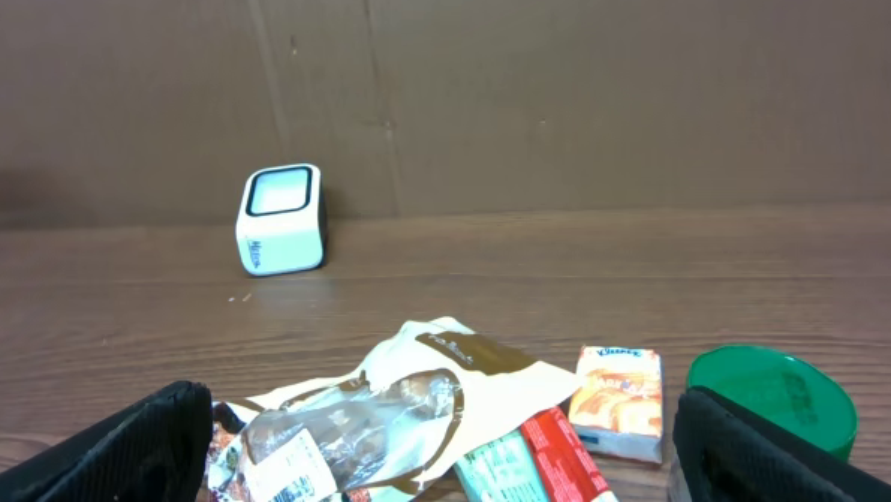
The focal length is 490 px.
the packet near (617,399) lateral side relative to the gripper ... Right
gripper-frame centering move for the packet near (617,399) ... 10.4 centimetres to the right; 14.5 centimetres down
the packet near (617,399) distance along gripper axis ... 15.5 centimetres
